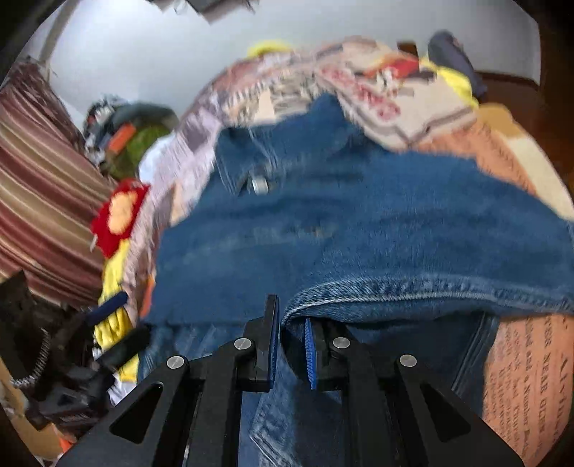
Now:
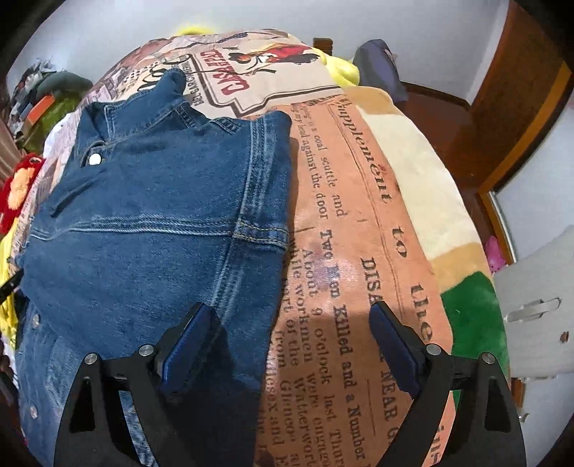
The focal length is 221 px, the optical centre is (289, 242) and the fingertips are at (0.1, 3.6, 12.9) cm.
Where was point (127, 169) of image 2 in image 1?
[320, 199]
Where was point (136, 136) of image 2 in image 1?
[314, 164]
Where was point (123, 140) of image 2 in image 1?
[296, 167]
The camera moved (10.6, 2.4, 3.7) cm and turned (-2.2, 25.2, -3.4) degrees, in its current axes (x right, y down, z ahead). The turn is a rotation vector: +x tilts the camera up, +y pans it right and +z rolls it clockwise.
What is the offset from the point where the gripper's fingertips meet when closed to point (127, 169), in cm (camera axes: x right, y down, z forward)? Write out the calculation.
In image 1: (320, 199)
Lens distortion: too large to triangulate
Depth ~ 17.6 cm
Right of the camera ~ -17.0 cm
Down from the camera ~ -7.7 cm
Offset = (right, down, depth) - fingertips = (-17.0, -7.7, 17.6) - (0.1, 3.6, 12.9) = (-17.1, -11.3, 4.7) cm
Would closing now pinch that exact spot? no
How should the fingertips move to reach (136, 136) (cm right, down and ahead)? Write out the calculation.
In image 1: (314, 164)
Lens distortion: too large to triangulate
Depth ~ 18.7 cm
Right of the camera ~ -17.5 cm
Down from the camera ~ -12.1 cm
Offset = (right, down, depth) - fingertips = (-17.5, -12.1, 18.7) - (0.1, 3.6, 12.9) = (-17.6, -15.7, 5.8) cm
Would closing now pinch that exact spot? no
